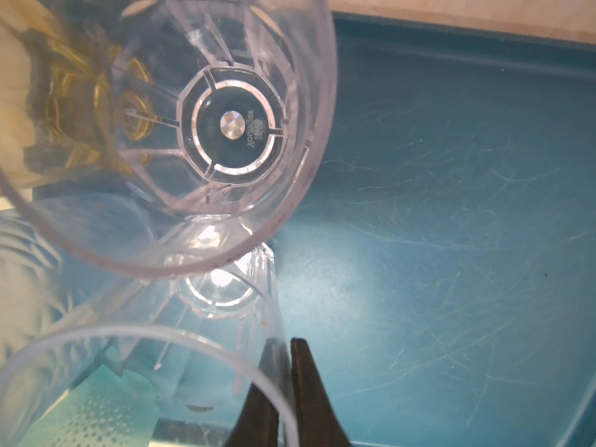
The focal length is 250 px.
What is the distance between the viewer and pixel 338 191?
0.493 ft

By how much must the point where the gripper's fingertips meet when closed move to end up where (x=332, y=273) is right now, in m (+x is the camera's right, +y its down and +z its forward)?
(0.027, -0.020, 0.067)

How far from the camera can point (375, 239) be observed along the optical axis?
0.158 metres

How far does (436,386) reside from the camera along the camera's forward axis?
0.611ft

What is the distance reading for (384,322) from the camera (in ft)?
0.566

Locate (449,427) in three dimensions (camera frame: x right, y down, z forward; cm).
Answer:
(11.2, 14.2, 19.6)

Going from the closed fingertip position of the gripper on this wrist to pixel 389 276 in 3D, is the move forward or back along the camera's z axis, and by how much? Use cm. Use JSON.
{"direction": "forward", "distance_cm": 6.9}

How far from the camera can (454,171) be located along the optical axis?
0.149 m

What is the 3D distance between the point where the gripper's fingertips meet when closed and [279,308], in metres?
0.072

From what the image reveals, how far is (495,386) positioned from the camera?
0.614ft

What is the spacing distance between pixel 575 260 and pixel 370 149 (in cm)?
14.4

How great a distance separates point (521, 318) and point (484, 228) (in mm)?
67

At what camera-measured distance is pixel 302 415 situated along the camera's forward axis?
0.063 meters

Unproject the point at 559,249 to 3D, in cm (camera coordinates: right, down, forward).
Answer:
(15.8, 1.5, 16.3)

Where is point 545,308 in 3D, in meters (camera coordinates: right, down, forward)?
(0.159, 0.052, 0.173)

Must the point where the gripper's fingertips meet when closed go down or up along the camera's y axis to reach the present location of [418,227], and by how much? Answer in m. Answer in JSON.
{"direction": "up", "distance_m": 0.047}

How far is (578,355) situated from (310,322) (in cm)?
18.2

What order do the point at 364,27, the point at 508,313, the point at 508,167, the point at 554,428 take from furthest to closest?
1. the point at 554,428
2. the point at 508,313
3. the point at 508,167
4. the point at 364,27

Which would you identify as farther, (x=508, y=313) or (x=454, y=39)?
(x=508, y=313)

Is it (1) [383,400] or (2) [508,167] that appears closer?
(2) [508,167]

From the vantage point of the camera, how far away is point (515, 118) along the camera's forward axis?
143 mm

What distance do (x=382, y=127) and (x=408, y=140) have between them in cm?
1.7

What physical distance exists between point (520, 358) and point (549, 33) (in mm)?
185

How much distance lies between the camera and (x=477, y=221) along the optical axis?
15.7 cm

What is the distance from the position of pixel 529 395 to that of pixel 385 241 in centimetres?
15.4

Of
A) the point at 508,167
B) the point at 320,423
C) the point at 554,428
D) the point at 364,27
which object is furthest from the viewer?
the point at 554,428
